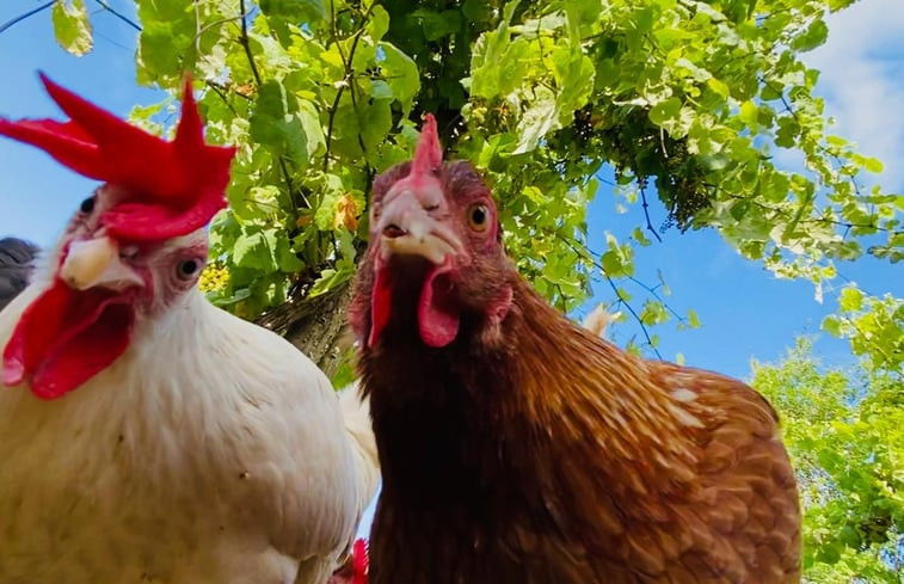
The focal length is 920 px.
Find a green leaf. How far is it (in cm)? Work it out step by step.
Position in the image: (284, 123)
Endpoints: (259, 90), (309, 157)
Apparent size = √((309 - 259)² + (157 - 90)²) = 84 px
Physical size ≈ 12.0 cm
Depth = focal length × physical size / apparent size = 920 × 12.0 / 84 = 131.4 cm
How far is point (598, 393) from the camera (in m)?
1.10
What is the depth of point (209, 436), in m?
1.13
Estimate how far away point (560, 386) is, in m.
1.07
